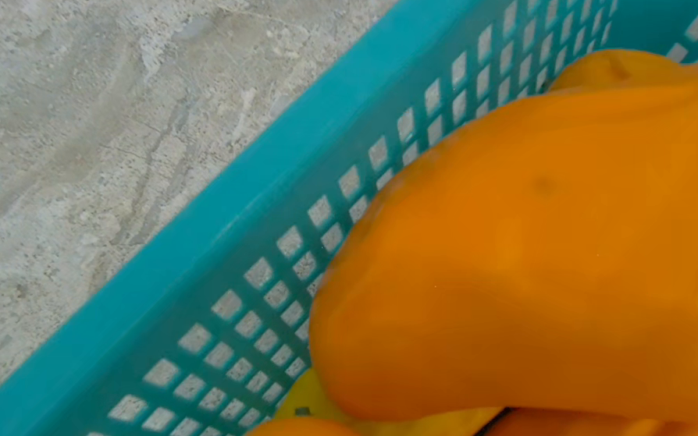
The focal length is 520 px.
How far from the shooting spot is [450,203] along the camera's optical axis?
117 mm

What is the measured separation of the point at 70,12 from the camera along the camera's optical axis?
272mm

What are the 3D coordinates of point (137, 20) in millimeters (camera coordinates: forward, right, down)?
(268, -102, -88)

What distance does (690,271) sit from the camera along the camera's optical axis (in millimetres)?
101

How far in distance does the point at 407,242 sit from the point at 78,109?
0.657ft

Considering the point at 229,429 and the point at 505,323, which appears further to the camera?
the point at 229,429

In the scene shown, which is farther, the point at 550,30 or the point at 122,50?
the point at 122,50

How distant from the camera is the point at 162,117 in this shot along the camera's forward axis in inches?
9.80

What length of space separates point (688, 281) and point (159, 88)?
0.749 feet

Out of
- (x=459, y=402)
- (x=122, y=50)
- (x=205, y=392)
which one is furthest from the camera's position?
(x=122, y=50)

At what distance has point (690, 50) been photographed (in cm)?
21.4

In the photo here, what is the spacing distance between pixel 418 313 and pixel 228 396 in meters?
0.070

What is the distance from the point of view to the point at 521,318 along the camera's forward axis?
0.110 meters

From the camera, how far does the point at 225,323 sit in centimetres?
13.3

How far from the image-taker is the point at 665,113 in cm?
11.0

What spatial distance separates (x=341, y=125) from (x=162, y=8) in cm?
18.6

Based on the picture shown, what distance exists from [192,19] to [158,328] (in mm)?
190

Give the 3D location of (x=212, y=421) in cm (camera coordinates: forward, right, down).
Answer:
(15.3, -4.1, 5.8)

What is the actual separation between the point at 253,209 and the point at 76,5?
0.213m

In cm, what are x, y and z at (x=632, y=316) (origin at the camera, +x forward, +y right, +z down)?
(10.4, 5.8, 1.9)

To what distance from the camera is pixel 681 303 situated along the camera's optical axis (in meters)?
0.101

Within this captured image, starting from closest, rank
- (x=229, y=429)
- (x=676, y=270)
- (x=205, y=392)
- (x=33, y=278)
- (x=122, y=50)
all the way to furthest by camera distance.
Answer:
(x=676, y=270) → (x=205, y=392) → (x=229, y=429) → (x=33, y=278) → (x=122, y=50)

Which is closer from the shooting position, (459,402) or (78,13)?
(459,402)
